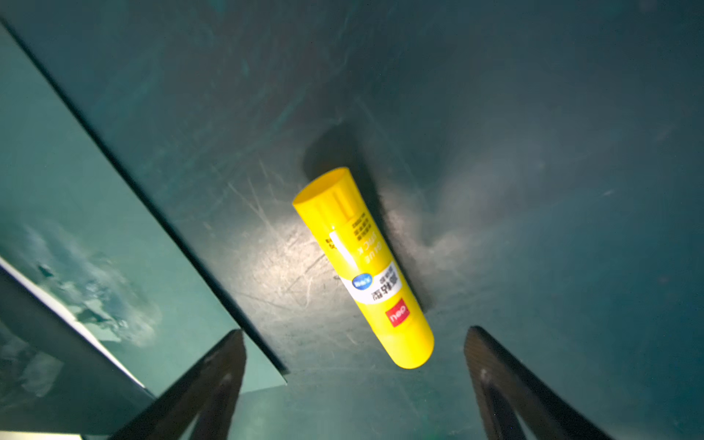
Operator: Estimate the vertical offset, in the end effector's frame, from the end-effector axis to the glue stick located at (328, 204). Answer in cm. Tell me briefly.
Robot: It's 4.7 cm up.
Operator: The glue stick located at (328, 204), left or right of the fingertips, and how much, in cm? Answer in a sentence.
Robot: The arm's lateral step to align the jaws with the glue stick located at (328, 204) is 1.4 cm to the left.
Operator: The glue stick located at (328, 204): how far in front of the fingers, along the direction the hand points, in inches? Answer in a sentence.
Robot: The along-axis distance from the fingertips to the glue stick located at (328, 204) works out to 0.8 in.
